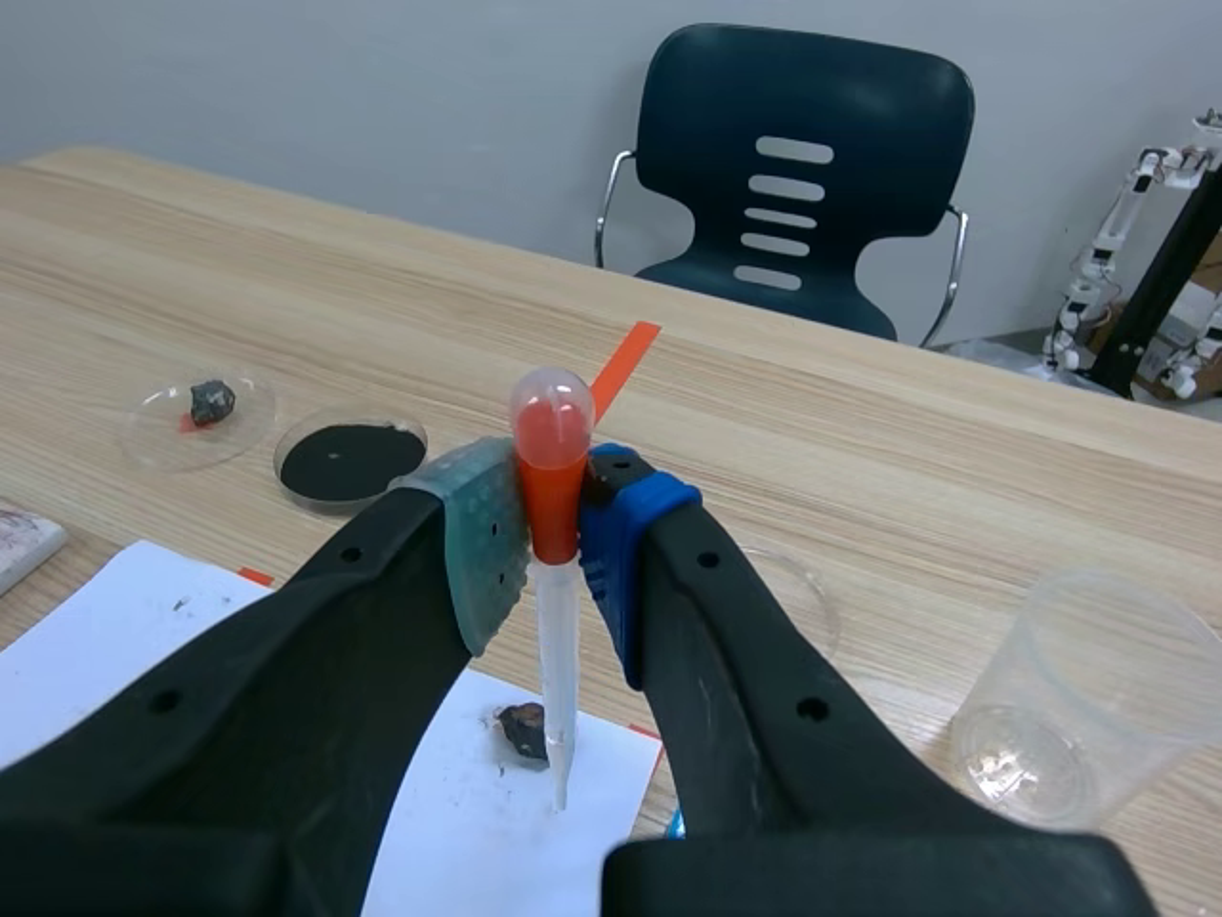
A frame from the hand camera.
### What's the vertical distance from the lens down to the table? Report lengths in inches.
12.7 inches

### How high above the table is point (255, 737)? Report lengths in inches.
10.3 inches

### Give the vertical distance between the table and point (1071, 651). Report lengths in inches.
2.6 inches

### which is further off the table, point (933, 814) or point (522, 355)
point (933, 814)

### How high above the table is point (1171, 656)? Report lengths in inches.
3.4 inches

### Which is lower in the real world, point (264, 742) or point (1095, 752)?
point (1095, 752)

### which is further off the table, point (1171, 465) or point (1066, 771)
point (1066, 771)

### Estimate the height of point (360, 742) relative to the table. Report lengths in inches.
9.7 inches

